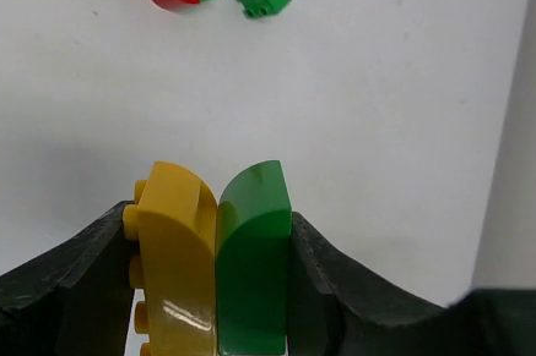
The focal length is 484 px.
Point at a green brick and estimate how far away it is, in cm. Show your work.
Pixel: (255, 258)
Edge pixels: (248, 355), (258, 165)
Size in the image = sqrt((258 - 248)^2 + (355 - 165)^2) = 190 px
Real size ≈ 5.4 cm
Distance = focal length * real size / size in the image = 484 * 5.4 / 190 = 13.8 cm
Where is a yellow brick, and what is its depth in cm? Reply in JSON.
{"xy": [173, 284], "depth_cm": 12.7}
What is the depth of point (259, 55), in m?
0.397
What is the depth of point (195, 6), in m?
0.354
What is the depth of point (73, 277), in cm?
8.9
